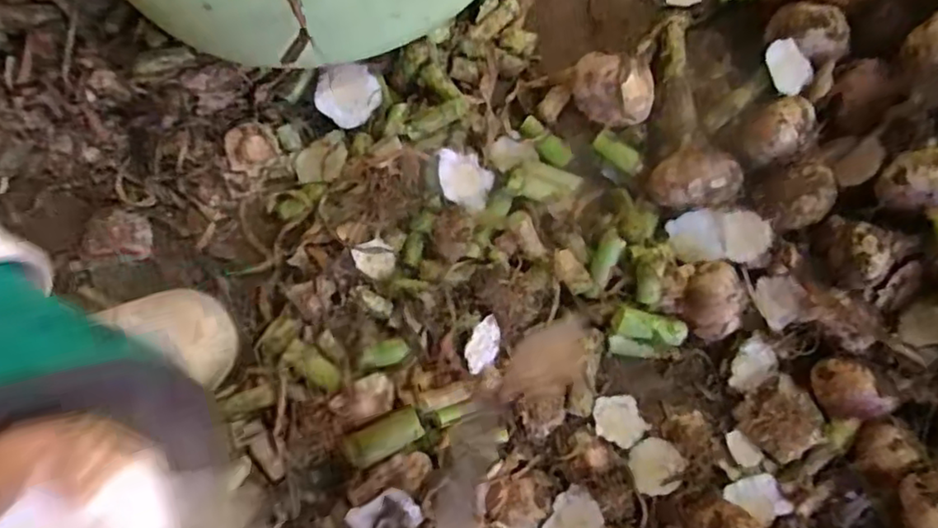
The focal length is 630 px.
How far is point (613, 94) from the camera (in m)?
0.47
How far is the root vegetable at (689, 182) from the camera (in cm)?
47.2
